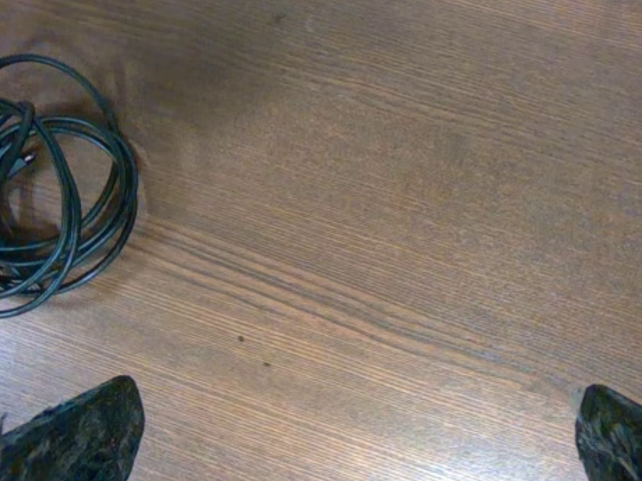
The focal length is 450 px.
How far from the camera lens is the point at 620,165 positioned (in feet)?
1.054

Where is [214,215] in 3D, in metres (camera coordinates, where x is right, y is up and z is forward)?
(-0.079, 0.019, 0.349)

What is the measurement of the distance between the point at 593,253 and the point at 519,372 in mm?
104

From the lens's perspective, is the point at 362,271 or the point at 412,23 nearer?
the point at 362,271

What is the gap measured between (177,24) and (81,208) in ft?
0.542

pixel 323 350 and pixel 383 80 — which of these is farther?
pixel 383 80

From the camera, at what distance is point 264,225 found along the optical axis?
0.344m

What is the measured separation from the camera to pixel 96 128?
352 mm

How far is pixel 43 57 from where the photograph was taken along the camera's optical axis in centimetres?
35.2

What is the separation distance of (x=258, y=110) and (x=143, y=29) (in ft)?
0.394

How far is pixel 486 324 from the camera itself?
31.5cm

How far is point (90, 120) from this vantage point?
1.161ft

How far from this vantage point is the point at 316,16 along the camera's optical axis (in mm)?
365

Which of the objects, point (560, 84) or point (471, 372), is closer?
point (471, 372)

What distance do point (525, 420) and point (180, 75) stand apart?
1.201ft

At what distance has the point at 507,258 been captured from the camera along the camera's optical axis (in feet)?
1.051

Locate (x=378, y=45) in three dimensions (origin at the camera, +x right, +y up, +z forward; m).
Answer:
(0.047, 0.155, 0.356)
